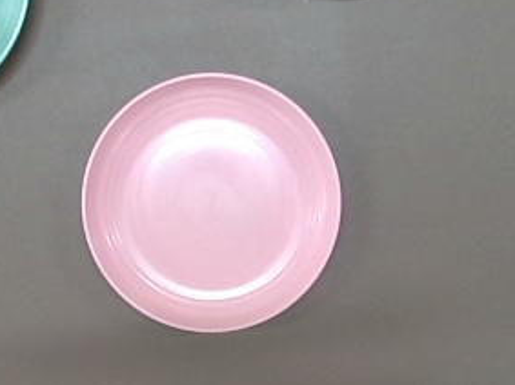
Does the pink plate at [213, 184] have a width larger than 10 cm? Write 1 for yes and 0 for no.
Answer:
1
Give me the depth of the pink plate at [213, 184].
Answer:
About 55.8 cm
